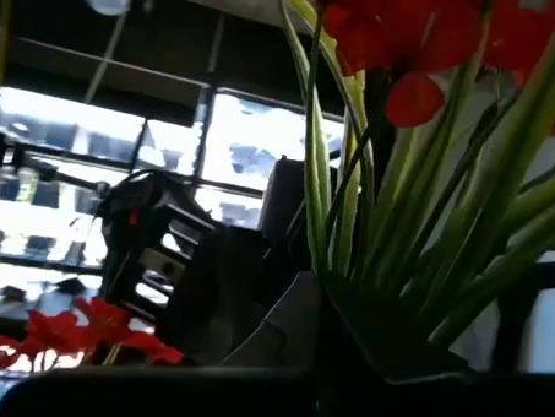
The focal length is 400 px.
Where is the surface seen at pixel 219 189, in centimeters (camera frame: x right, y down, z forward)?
(-39.9, -13.1, 277.9)

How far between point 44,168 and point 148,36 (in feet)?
6.940

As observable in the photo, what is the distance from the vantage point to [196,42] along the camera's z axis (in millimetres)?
2803

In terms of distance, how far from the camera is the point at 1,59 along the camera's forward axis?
2.545 meters

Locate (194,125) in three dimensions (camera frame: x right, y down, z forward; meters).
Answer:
(-0.576, -0.571, 2.775)

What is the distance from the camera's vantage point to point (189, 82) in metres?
2.780

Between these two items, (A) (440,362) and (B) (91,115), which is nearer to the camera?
(A) (440,362)

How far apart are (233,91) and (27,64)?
1.321 meters

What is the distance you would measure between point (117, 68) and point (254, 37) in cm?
97.7

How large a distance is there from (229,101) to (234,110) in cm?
7.6

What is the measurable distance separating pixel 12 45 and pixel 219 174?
1.529 metres

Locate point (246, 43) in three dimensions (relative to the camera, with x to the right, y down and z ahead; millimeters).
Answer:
(-219, -1184, 2881)

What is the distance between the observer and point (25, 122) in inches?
101.18

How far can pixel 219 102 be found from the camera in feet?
9.236

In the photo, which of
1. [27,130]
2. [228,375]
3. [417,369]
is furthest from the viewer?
[27,130]

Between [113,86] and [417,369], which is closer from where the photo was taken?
[417,369]

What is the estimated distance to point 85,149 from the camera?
2634 millimetres

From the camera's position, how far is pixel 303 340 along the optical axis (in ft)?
0.216

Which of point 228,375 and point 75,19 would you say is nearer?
point 228,375

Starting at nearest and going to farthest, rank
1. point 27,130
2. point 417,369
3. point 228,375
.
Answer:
1. point 228,375
2. point 417,369
3. point 27,130

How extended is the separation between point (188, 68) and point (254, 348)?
2958 millimetres

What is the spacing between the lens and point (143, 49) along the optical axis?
2.724 metres

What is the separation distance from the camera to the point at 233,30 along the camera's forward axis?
112.88 inches
